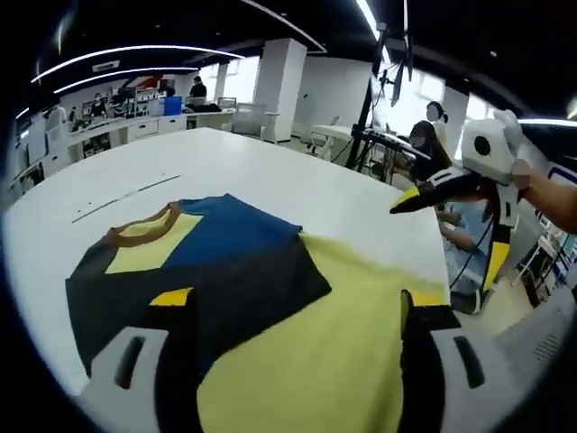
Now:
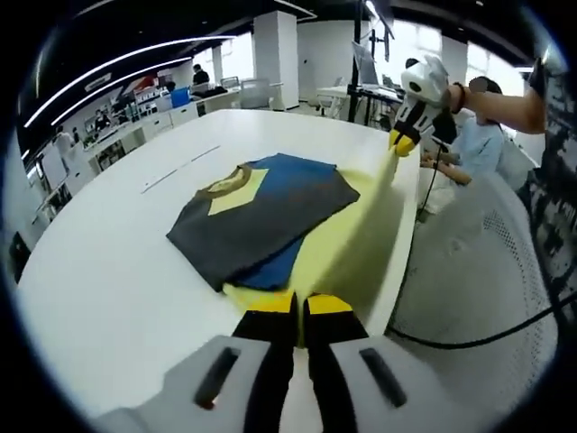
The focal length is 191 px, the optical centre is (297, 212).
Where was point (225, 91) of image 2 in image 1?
[219, 110]
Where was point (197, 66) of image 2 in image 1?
[198, 78]
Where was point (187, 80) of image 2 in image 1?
[186, 90]
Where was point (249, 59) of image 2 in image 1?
[251, 83]
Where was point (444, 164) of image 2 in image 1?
[443, 225]
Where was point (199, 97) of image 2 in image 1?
[192, 111]
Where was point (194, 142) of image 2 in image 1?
[154, 163]
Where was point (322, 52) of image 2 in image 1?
[323, 89]
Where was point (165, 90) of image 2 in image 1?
[164, 95]
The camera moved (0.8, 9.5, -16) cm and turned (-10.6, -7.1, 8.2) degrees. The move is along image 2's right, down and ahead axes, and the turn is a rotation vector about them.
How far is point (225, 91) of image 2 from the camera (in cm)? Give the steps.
In image 1: (219, 110)
Lens distortion: too large to triangulate
Depth by eye ≈ 232.6 cm
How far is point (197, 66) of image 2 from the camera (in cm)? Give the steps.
In image 1: (198, 78)
Lens distortion: too large to triangulate
Depth by eye ≈ 323.7 cm
